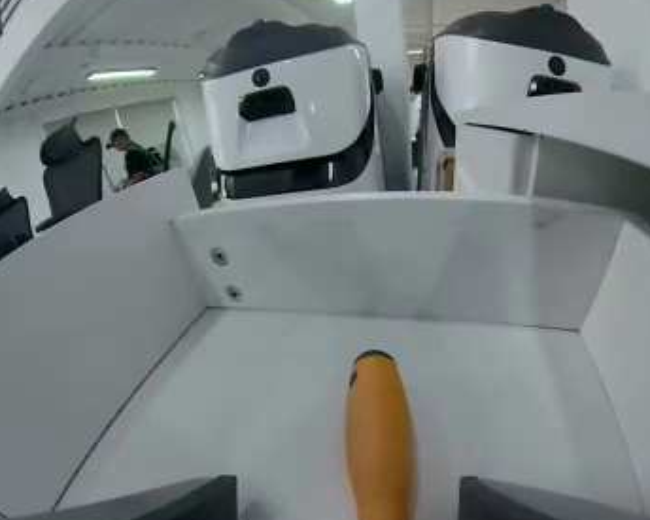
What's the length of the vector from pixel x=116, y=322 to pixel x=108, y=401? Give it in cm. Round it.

About 5 cm

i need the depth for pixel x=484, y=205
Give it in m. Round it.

About 0.14 m

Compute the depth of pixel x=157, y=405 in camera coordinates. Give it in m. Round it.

About 0.15 m

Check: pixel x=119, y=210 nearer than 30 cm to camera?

Yes

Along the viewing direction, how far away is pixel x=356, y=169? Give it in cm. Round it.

About 91 cm

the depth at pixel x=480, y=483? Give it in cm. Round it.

About 6 cm

